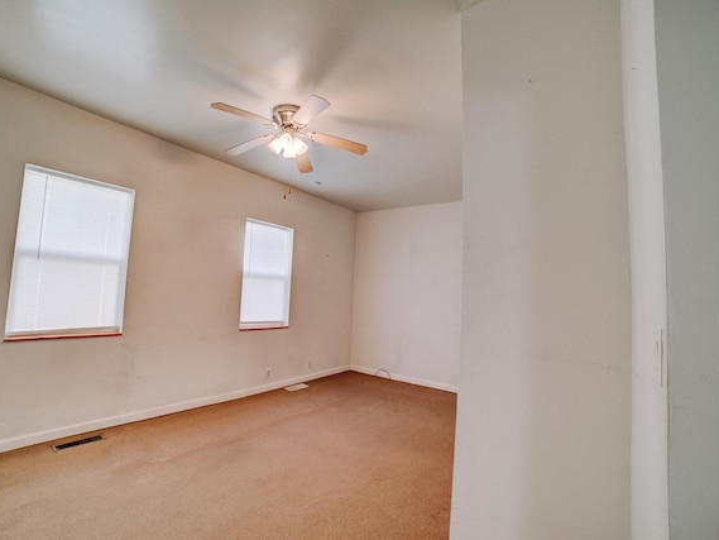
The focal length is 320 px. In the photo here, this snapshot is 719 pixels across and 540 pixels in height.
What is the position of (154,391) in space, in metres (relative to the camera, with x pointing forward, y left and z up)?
(3.01, 2.01, -1.19)

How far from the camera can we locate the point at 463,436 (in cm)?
125

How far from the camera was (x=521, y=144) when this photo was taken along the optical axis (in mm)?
1219

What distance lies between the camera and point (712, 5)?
70 cm

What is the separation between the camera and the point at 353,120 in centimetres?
262

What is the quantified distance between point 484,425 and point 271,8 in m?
2.15

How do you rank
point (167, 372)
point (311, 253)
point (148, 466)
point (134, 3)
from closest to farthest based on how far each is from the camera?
1. point (134, 3)
2. point (148, 466)
3. point (167, 372)
4. point (311, 253)

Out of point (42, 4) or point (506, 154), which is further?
point (42, 4)

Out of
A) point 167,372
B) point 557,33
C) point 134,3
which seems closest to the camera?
point 557,33

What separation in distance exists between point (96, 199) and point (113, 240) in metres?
0.38

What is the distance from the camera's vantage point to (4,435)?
2206 millimetres

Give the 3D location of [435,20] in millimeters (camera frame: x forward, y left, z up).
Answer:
(1618, -383, 1267)

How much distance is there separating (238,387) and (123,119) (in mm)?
2977

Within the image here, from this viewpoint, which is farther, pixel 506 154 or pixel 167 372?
pixel 167 372

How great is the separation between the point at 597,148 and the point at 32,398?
3.79m

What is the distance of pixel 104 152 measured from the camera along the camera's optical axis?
106 inches

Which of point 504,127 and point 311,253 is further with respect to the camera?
point 311,253

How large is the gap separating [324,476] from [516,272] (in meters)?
1.95

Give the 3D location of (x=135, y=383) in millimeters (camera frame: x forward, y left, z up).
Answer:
(2888, 2105, -1068)

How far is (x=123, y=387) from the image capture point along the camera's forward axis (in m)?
2.81

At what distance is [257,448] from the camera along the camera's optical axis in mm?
2548

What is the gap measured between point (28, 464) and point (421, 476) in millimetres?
2737

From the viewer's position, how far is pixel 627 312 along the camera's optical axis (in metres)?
0.99
